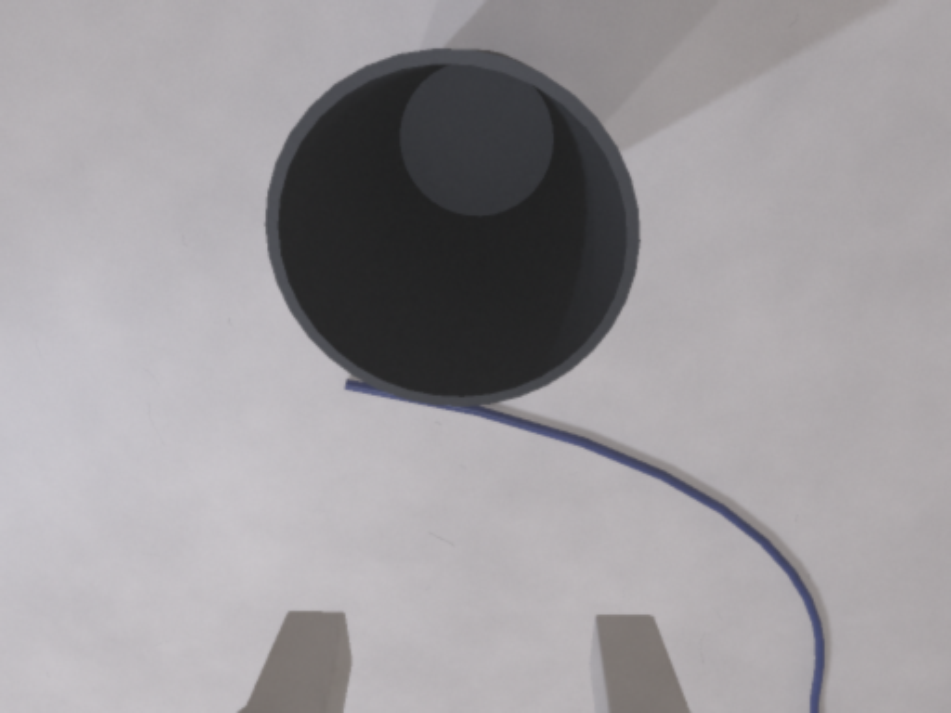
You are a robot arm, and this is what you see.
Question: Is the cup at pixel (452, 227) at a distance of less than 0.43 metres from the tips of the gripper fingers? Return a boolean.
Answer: True

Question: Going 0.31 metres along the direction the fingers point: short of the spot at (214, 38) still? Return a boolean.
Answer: False

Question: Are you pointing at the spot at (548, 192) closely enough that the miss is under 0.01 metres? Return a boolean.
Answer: False

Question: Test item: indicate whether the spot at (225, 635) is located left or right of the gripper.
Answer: Left.

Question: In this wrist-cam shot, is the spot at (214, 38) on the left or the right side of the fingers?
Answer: Left.

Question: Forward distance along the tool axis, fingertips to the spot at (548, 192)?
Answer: Roughly 186 millimetres.

